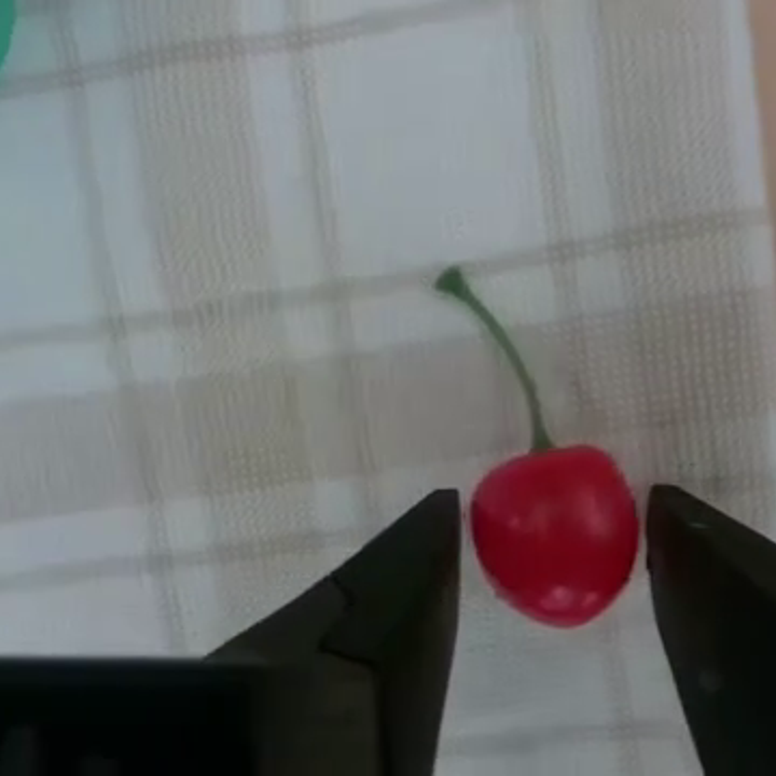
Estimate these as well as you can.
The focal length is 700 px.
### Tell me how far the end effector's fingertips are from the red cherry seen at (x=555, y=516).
Approximately 1.6 centimeters.

